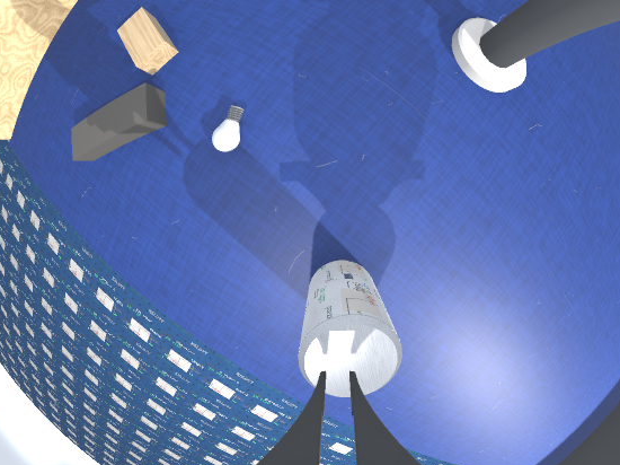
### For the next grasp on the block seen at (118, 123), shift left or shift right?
From what I can see, left.

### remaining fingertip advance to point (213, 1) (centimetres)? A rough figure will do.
About 12 cm along the axis.

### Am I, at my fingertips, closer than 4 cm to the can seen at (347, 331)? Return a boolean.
true

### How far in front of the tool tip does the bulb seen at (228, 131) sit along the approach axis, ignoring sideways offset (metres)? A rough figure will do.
Still 0.10 m.

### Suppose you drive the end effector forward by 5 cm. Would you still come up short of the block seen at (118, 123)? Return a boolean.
true

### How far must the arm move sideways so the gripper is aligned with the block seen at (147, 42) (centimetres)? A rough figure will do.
19 cm left.

